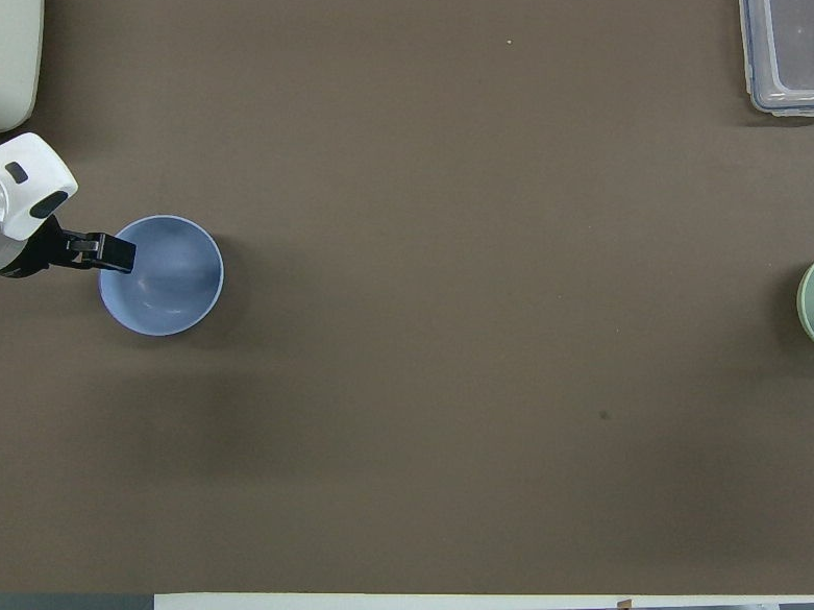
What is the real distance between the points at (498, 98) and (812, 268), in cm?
42.1
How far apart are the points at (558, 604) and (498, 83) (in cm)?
61.4
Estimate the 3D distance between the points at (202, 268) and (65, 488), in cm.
29.1
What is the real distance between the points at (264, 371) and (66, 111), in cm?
40.6
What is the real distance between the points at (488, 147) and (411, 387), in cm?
30.3
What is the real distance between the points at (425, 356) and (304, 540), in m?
0.249
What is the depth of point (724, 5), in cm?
88.9
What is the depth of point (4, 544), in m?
0.813
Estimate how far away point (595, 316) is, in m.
0.849
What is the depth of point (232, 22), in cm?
88.8
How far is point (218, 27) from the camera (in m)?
0.887
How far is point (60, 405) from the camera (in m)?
0.838
